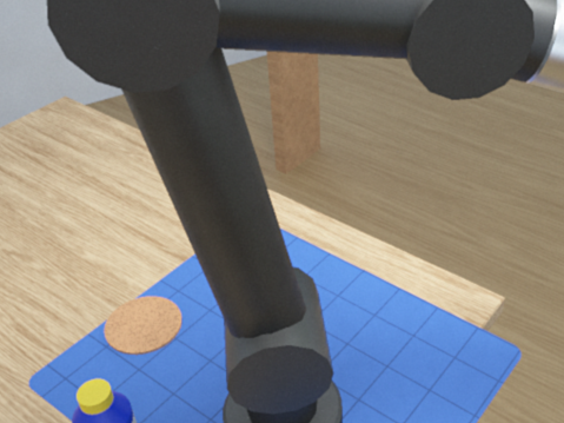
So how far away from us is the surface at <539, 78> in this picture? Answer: ~20.8 in
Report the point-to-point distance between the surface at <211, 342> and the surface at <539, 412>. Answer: ~48.1 in
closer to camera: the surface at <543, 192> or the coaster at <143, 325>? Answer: The coaster at <143, 325>
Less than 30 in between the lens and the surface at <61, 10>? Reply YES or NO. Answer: YES
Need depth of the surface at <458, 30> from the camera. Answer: ~19.3 in
